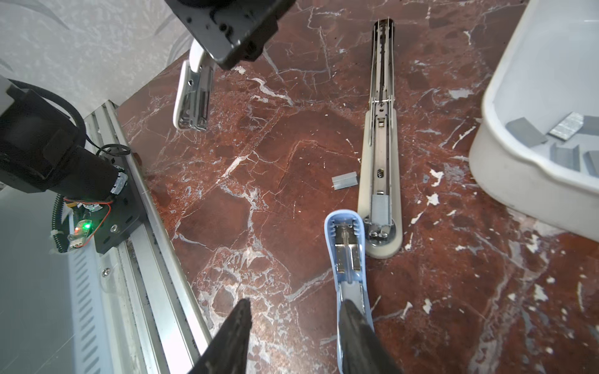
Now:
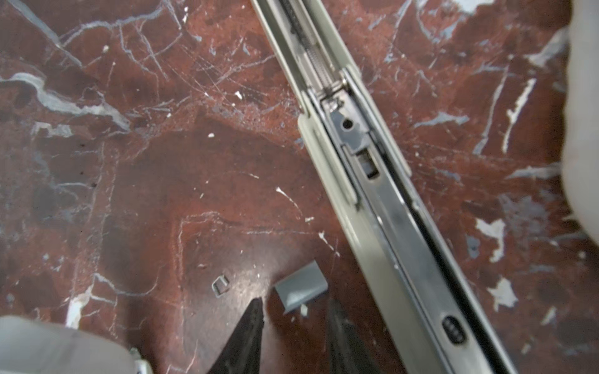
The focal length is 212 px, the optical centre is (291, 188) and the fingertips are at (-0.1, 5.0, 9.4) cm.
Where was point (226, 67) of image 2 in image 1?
[343, 94]
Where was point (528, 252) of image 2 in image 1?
[450, 186]
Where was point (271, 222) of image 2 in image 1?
[338, 149]
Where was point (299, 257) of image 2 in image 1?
[346, 164]
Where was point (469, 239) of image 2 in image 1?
[425, 175]
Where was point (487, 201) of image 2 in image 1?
[438, 164]
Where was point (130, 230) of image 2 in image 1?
[275, 139]
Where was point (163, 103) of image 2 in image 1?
[311, 100]
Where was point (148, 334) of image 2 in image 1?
[264, 177]
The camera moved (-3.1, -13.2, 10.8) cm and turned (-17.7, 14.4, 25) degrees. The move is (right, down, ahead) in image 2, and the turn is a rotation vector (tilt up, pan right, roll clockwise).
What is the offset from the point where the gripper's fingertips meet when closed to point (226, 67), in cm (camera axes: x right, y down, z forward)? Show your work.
Same point in image 1: (343, 94)
Lens distortion: small, but non-square pixels can throw off triangulation
Depth ≈ 11.9 cm
Right of the camera ≈ -3.7 cm
Down from the camera ≈ -6.4 cm
From the fingertips = (right, down, depth) - fingertips = (-3.7, -6.4, 11.9) - (-0.1, 5.0, 9.4) = (-3.6, -11.4, 2.5) cm
Between the fingers? no
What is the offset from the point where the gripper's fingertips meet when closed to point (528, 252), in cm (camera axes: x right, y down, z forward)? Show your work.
Same point in image 1: (450, 186)
Lens distortion: small
With the camera's turn undone = (450, 186) rotated by (17.7, -14.4, -25) degrees = (362, 70)
Shift in y = 70 - 252 = -182 px
Pixels from centre = 70 - 188 = -118 px
Depth = (focal length * move down - pixels from centre * move ahead) / shift = (212 * (-13.2) - (-118) * 10.8) / (-182) = (-2798.4 - (-1274.4)) / (-182) = -1524 / (-182) = 8.4 cm
Right of the camera = (x - centre x) * depth / focal length = (528 - 291) * 8.4 / 212 = 9.4 cm
Down from the camera = (y - centre y) * depth / focal length = (252 - 188) * 8.4 / 212 = 2.5 cm
From the fingertips = (right, down, depth) - fingertips = (9.4, 2.5, 8.4) - (-0.1, 5.0, 9.4) = (9.5, -2.5, -1.0) cm
Between the fingers? no
